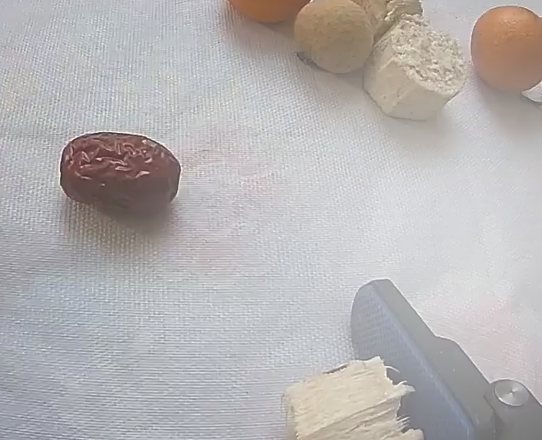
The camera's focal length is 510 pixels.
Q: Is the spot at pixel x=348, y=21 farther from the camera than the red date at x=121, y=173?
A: Yes
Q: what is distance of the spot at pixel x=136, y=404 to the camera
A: 10.2 cm
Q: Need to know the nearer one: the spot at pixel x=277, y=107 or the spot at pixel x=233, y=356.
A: The spot at pixel x=233, y=356
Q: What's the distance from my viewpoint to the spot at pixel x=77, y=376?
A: 10.1 cm
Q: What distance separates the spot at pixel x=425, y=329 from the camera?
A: 10.1 cm
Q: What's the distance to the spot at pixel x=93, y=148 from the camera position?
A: 11.1 cm
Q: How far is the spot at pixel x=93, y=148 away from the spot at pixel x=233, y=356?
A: 5.8 cm
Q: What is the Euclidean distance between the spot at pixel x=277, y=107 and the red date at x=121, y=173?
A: 5.6 cm
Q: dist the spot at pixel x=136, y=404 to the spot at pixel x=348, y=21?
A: 11.9 cm
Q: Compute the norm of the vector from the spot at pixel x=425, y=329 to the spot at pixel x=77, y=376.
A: 7.4 cm
